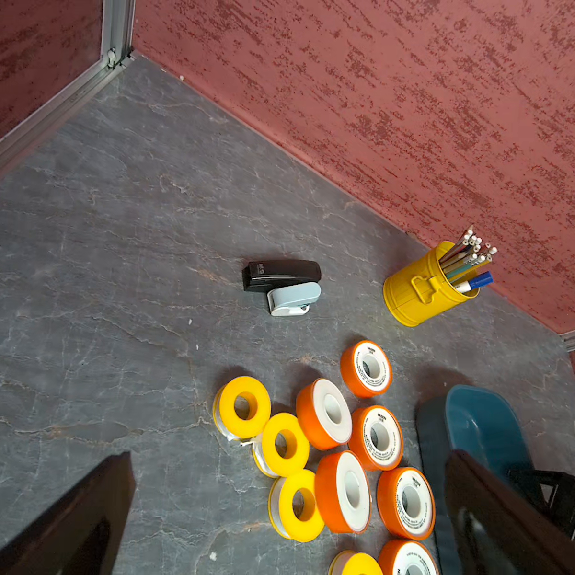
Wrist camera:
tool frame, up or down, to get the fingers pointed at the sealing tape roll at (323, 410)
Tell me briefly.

It's down in the gripper's frame.

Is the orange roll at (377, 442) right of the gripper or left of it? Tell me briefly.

The answer is right.

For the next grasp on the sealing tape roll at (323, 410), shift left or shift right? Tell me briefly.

My answer: right.

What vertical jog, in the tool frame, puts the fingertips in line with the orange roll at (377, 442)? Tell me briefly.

It's 0.281 meters down.

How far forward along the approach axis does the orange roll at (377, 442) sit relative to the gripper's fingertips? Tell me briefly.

Roughly 0.233 meters ahead of the tips.

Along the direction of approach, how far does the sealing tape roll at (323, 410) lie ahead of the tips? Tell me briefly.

Roughly 0.201 meters.

